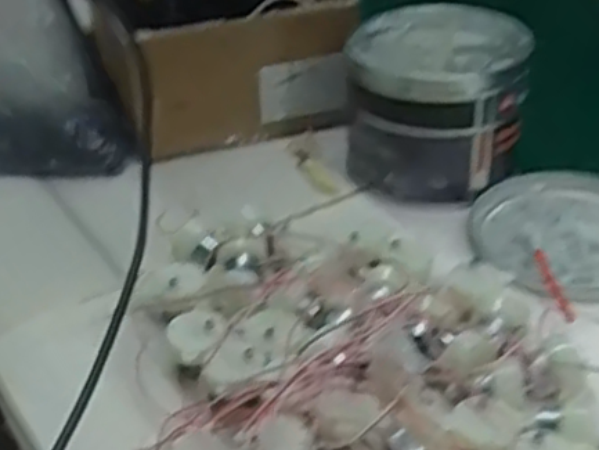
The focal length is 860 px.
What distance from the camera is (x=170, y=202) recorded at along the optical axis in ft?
2.031

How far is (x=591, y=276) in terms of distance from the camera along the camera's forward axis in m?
0.536

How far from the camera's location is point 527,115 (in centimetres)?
163.3

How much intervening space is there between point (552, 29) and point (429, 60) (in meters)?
0.987

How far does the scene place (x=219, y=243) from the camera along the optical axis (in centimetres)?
52.9

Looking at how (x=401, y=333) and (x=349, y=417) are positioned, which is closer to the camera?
(x=349, y=417)

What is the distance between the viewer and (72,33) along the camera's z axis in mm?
666

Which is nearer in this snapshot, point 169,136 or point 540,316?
point 540,316

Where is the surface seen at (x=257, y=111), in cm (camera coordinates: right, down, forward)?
(-3.3, -8.9, 68.2)

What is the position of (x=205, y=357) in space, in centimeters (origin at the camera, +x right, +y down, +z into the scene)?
(-4.9, 7.0, 45.3)

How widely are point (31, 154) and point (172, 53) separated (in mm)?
149

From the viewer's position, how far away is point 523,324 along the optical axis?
1.495 feet

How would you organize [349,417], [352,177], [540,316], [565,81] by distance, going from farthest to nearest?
1. [565,81]
2. [352,177]
3. [540,316]
4. [349,417]

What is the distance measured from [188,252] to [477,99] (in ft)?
0.693

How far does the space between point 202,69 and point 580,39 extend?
108.3 centimetres

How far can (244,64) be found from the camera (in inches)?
25.68

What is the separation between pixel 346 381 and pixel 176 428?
0.091 metres

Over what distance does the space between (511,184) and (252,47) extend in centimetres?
21.6

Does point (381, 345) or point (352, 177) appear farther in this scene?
point (352, 177)

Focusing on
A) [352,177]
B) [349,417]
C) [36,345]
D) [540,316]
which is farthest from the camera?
[352,177]

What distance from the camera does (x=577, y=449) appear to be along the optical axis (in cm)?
39.4

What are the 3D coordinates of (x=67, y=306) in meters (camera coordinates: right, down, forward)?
(-0.144, 0.051, 0.535)

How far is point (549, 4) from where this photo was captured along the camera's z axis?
59.91 inches
